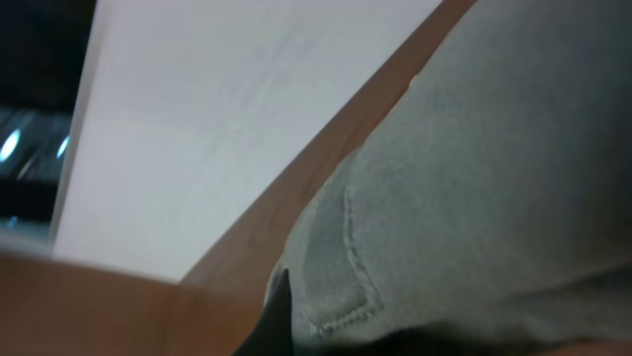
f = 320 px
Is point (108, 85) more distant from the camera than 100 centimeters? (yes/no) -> no
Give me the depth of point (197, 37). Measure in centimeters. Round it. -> About 44 centimeters.
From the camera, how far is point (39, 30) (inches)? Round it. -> I'd say 19 inches.
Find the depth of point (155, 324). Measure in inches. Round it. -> About 37 inches from the camera.
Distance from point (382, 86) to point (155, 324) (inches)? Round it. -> Estimated: 37 inches.
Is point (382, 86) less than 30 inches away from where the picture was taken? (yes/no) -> yes
